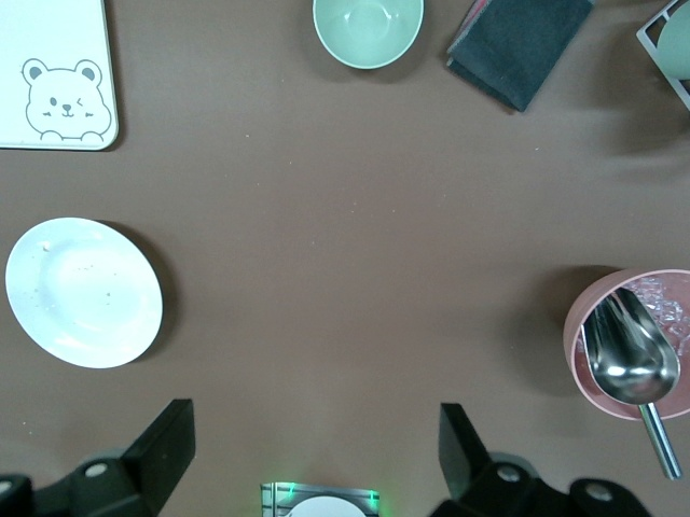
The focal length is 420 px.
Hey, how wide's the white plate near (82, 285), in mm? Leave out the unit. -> 224
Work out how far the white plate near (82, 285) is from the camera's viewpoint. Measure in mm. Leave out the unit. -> 609
